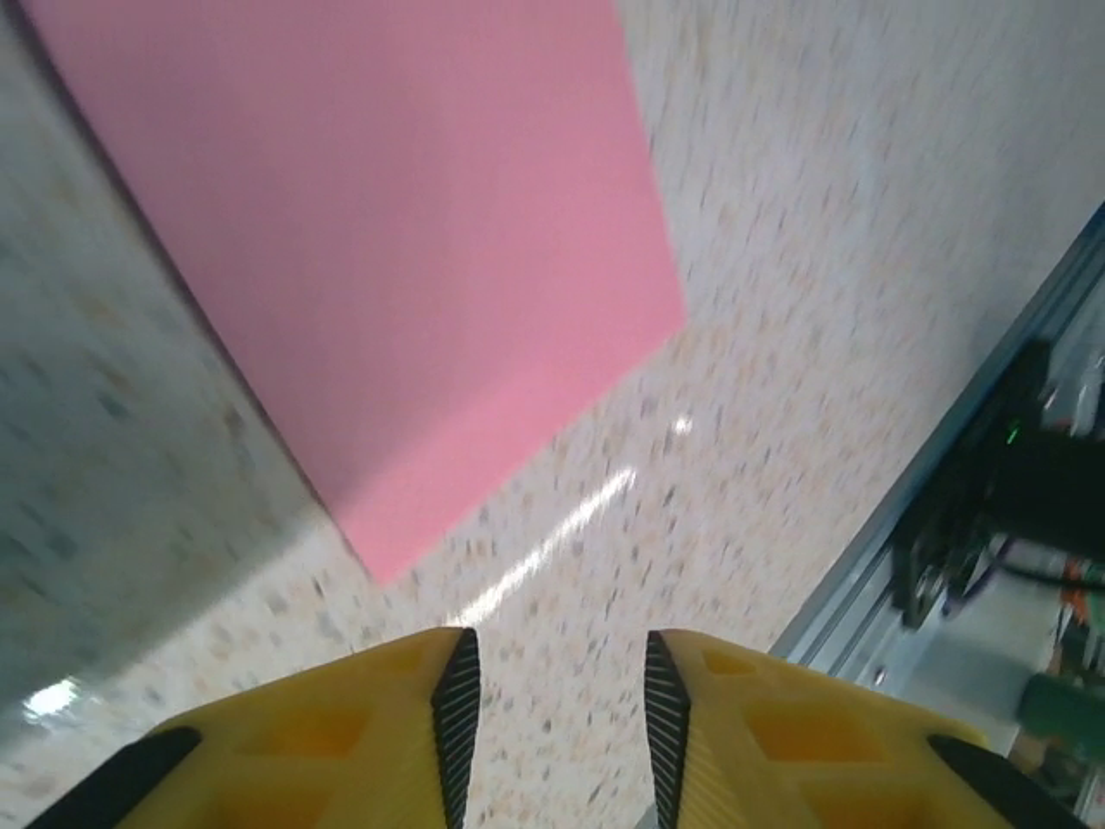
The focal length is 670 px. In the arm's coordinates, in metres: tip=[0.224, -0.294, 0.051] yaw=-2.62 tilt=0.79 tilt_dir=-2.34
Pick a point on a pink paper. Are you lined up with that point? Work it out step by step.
Pink paper: pixel (397, 194)
Where the gripper would land, going straight down: (398, 554)
Offset right in the picture ≈ 0.003 m
Offset up in the picture ≈ 0.063 m
Picture right, in the arm's axes = (cos(yaw), sin(yaw)) = (cos(-2.62), sin(-2.62)) = (-0.867, -0.498)
Picture up, in the arm's axes = (-sin(yaw), cos(yaw)) = (0.498, -0.867)
Move = offset right × picture right + offset up × picture up = 0.003 × (-0.867, -0.498) + 0.063 × (0.498, -0.867) = (0.029, -0.056) m
Goal = tip + move = (0.224, -0.294) + (0.029, -0.056) = (0.253, -0.350) m
Length of the move = √(0.029² + (-0.056)²) = 0.063 m
Lined up (within 0.02 m)? 0.063 ≥ 0.02, so no
